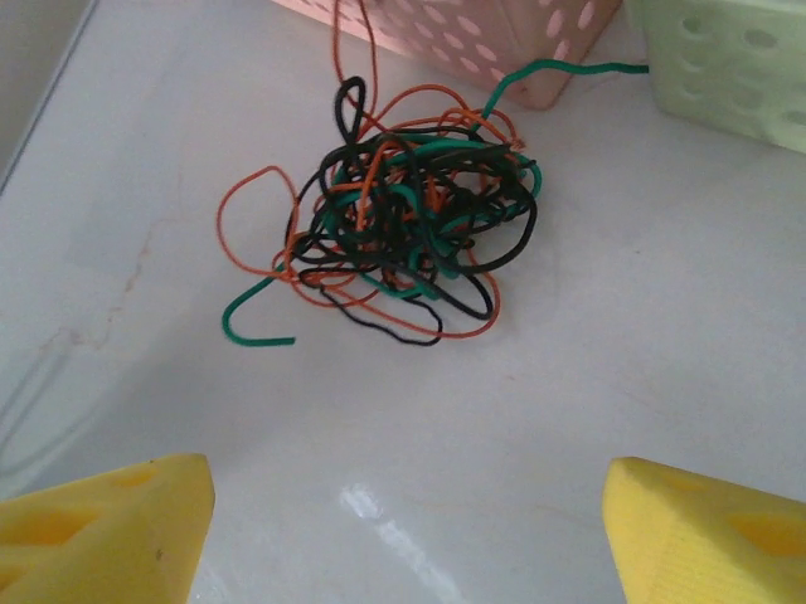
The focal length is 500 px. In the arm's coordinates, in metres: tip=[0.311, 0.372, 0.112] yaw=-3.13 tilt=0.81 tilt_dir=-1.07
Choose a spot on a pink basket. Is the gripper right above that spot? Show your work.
Pink basket: at (476, 40)
Where the gripper would land: (523, 451)
Gap right in the picture ≈ 0.003 m
Gap up in the picture ≈ 0.130 m
Picture right, in the arm's axes = (cos(yaw), sin(yaw)) = (cos(-3.13), sin(-3.13)) = (-1.000, -0.012)
Picture up, in the arm's axes = (-sin(yaw), cos(yaw)) = (0.012, -1.000)
Move = gap right × picture right + gap up × picture up = 0.003 × (-1.000, -0.012) + 0.130 × (0.012, -1.000) = (-0.001, -0.130) m
Goal = tip + move = (0.311, 0.372) + (-0.001, -0.130) = (0.310, 0.242) m
Length of the move = √((-0.001)² + (-0.130)²) = 0.130 m
Lined up (within 0.02 m)? 0.130 ≥ 0.02, so no
